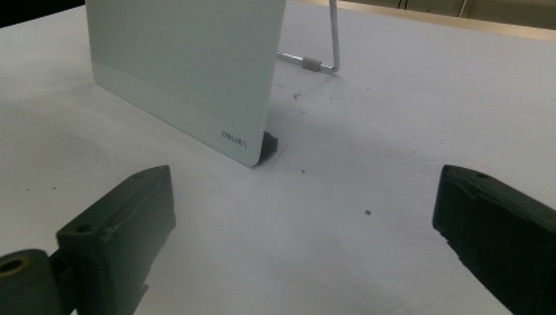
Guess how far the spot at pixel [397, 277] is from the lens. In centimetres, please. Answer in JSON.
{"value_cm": 13.1}
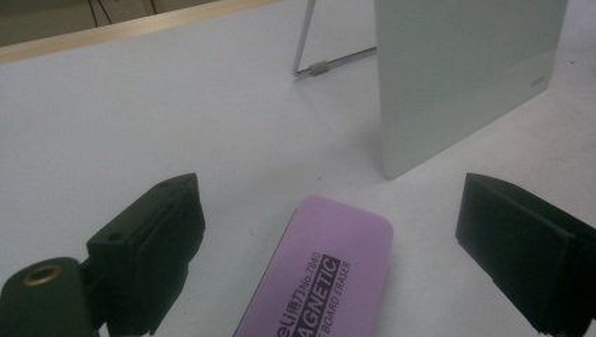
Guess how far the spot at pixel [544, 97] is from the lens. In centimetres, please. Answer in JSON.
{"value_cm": 28.4}
